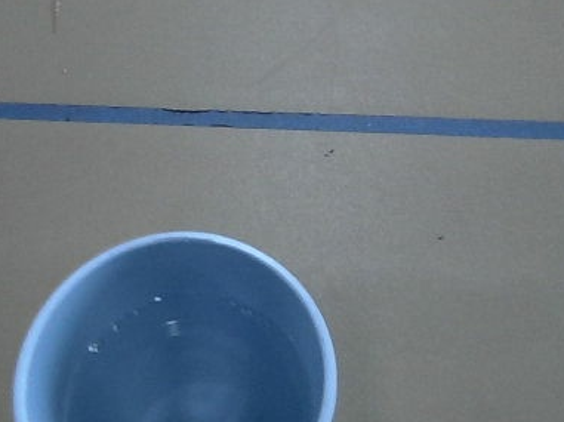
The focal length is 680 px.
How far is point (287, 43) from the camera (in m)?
0.349
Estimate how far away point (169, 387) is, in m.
0.249
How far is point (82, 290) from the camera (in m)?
0.184
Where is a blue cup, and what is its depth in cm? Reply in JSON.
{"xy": [176, 376], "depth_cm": 24.7}
